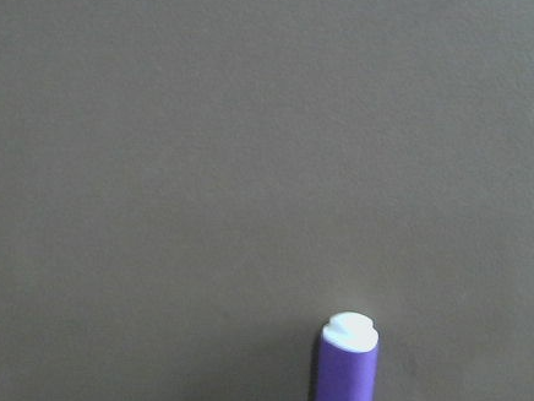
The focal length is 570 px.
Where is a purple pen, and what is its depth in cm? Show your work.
Location: (348, 339)
Endpoints: (316, 385), (373, 391)
Apparent size = √((373 − 316)² + (391 − 385)²) = 57 px
Real size ≈ 1.6 cm
Depth = focal length × real size / apparent size = 570 × 1.6 / 57 = 16.0 cm
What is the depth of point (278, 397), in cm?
16.7
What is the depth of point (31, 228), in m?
0.16
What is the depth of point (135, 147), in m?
0.16
